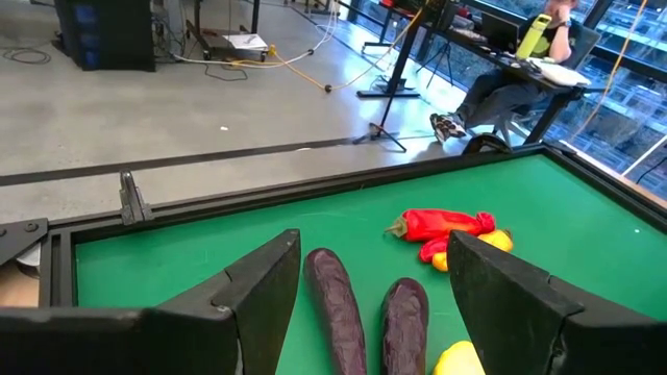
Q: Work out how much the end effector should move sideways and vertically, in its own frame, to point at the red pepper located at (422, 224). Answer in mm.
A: right 91 millimetres, then down 119 millimetres
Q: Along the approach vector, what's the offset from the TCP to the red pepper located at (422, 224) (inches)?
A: 10.5 inches
